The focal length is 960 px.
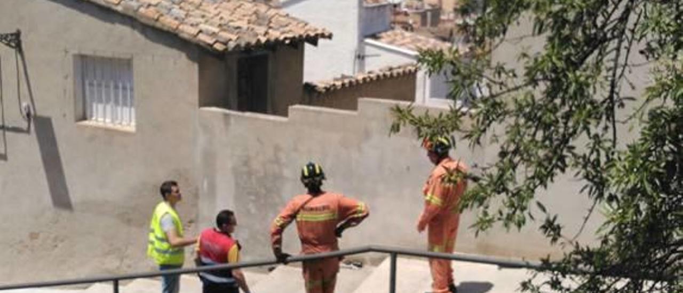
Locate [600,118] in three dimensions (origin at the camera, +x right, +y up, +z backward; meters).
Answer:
(1.02, 0.11, -3.78)

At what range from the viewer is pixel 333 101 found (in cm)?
1412

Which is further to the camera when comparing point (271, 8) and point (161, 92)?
point (271, 8)

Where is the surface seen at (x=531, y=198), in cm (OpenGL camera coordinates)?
(79, -21, -396)

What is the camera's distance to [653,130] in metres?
3.47

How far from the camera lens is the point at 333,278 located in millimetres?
7410

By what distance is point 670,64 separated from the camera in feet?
12.4

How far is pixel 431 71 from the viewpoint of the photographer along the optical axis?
4.14 metres

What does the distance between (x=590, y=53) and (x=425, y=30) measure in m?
21.6

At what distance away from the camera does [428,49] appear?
13.7 ft

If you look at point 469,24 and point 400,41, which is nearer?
point 469,24

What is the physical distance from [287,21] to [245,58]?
1311 millimetres

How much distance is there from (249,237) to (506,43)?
159 inches

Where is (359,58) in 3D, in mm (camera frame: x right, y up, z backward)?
(383, 1880, -20531)

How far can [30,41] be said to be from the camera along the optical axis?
39.0 ft

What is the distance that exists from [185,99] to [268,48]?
171 centimetres

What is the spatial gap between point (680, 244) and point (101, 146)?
9.02 meters

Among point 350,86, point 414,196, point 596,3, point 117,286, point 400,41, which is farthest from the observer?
point 400,41

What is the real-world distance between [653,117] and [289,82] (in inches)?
382

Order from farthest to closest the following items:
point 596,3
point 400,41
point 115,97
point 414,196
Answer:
1. point 400,41
2. point 115,97
3. point 414,196
4. point 596,3

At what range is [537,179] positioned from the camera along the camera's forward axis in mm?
3957

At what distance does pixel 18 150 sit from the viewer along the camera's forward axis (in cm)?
1234
